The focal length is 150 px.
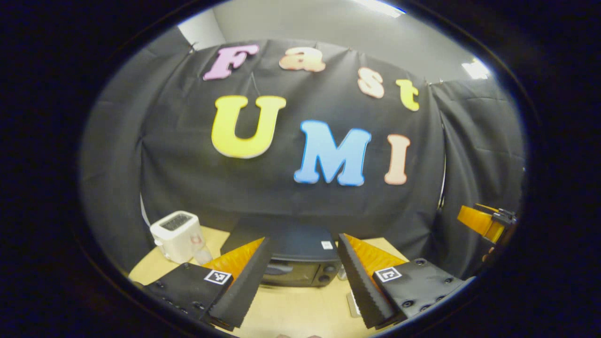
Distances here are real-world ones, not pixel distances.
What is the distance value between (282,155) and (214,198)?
0.452 metres

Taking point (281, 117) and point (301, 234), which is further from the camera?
point (281, 117)

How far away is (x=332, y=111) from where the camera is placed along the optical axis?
70.0 centimetres

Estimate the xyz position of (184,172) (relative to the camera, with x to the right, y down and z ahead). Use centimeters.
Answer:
(-65.6, 0.8, 65.9)

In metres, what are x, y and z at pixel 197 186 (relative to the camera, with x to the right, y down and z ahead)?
(-0.565, 0.089, 0.680)

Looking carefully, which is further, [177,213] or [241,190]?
[241,190]

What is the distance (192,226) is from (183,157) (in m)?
0.448

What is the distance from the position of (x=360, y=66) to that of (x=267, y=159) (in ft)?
2.796

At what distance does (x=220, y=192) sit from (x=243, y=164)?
0.706 ft

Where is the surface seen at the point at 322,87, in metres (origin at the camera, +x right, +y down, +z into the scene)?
(0.115, -0.503, 0.669)

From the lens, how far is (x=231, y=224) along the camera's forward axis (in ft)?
2.422

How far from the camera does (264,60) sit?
62.4cm

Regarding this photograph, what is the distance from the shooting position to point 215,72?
0.600m

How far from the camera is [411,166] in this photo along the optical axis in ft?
2.597

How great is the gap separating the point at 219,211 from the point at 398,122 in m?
1.204

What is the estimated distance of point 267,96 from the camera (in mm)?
651

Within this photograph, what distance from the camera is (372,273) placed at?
0.067 meters

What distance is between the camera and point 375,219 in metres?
0.811

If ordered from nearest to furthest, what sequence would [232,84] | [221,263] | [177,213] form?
[221,263], [177,213], [232,84]

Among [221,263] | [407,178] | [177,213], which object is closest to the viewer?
[221,263]

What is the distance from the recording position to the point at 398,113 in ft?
2.362

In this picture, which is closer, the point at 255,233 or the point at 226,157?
the point at 255,233

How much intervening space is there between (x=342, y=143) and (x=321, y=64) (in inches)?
21.71
